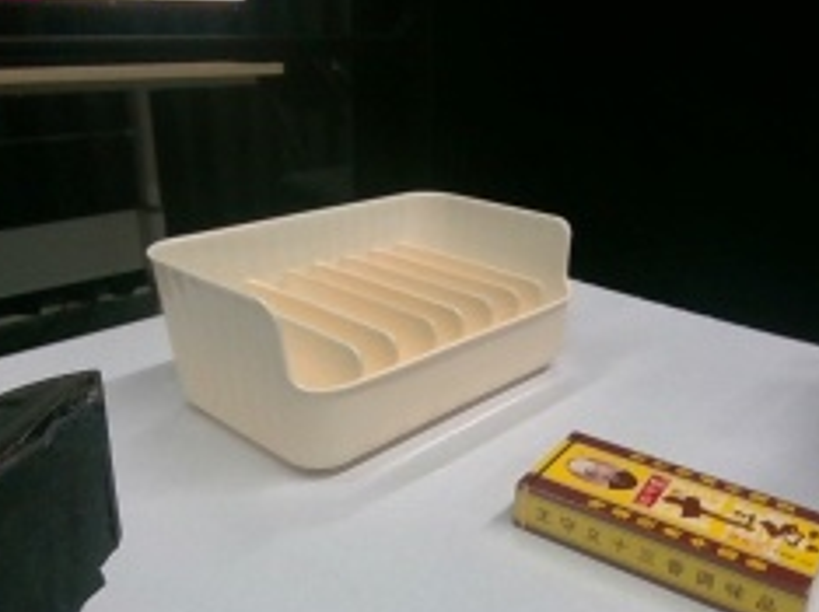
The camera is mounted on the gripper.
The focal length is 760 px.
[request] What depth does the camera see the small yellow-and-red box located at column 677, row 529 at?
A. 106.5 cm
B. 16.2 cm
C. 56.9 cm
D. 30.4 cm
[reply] D. 30.4 cm
